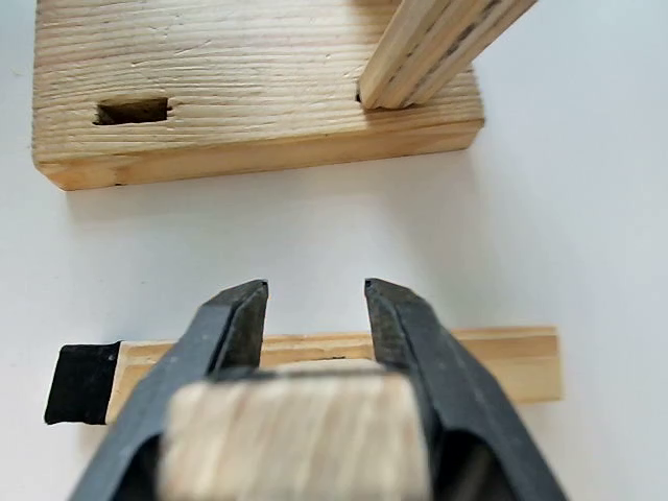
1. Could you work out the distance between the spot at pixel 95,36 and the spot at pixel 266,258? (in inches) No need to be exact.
6 inches
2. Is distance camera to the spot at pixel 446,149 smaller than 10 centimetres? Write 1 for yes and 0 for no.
0
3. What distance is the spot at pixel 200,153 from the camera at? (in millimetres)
157 millimetres
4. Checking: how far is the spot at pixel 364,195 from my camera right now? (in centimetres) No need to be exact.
17 centimetres
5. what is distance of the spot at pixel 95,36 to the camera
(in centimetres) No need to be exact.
16 centimetres
